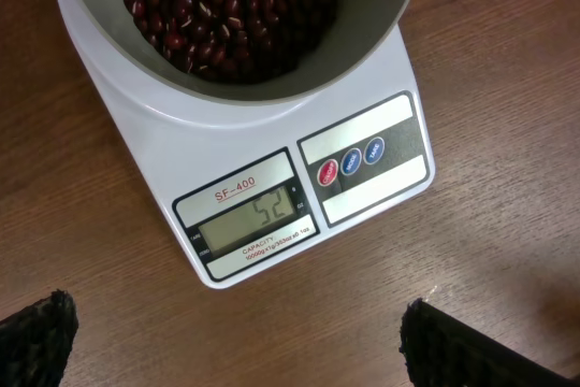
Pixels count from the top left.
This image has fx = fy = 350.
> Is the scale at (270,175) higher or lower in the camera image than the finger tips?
higher
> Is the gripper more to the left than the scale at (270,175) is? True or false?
true
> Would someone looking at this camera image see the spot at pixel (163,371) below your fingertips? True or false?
true
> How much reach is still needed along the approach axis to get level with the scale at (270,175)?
around 0.103 m
